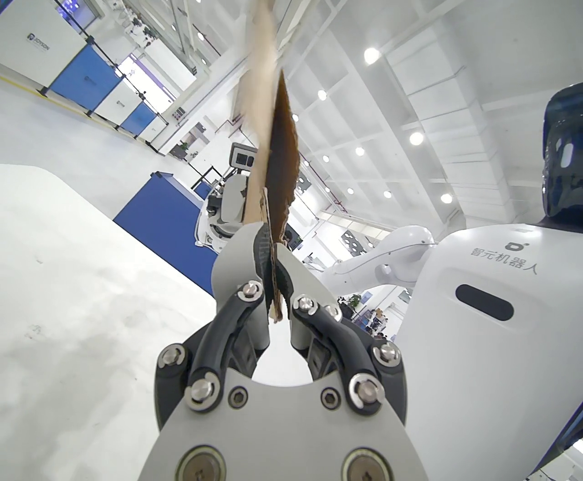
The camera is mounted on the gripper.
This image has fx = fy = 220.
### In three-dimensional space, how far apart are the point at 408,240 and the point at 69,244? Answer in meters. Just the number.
0.69

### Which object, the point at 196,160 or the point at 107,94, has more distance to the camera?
point at 196,160

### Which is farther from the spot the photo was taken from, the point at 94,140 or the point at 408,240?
point at 94,140

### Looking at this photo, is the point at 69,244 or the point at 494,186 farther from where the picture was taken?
point at 494,186

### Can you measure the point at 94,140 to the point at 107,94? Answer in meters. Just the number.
1.75

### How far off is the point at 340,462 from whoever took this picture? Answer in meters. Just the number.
0.05

